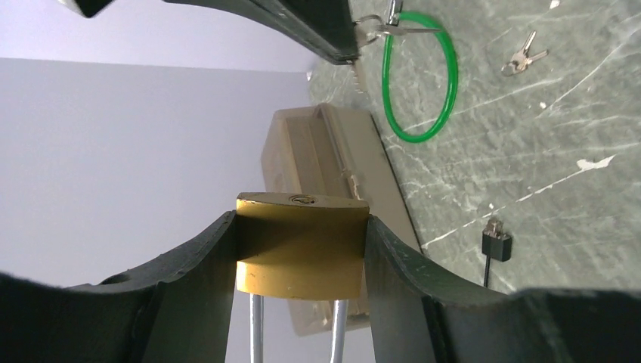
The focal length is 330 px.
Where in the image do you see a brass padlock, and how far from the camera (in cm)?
[302,246], 13.9 cm

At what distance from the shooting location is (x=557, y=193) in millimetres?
362

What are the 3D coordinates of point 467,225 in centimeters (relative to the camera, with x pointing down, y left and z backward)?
(6.3, -22.1, -48.5)

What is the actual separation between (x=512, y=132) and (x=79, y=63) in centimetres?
97.9

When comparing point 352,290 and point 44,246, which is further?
point 44,246

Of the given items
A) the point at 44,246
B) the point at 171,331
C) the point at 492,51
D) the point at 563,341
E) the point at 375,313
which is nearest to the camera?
the point at 563,341

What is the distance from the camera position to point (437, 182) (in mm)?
536

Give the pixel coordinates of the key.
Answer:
(357,74)

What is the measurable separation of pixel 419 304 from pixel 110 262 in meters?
0.764

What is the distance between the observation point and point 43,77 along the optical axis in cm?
77.8

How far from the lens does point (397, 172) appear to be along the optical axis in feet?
2.087

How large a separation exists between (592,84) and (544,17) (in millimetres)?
96

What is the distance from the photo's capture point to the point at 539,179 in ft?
1.243

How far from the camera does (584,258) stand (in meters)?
0.341

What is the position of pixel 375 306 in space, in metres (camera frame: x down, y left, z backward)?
(0.042, -0.019, -0.112)

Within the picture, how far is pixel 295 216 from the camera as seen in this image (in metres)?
0.135

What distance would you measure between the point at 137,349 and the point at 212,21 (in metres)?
0.895

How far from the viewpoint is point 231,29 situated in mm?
842

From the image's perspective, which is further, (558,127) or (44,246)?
(44,246)
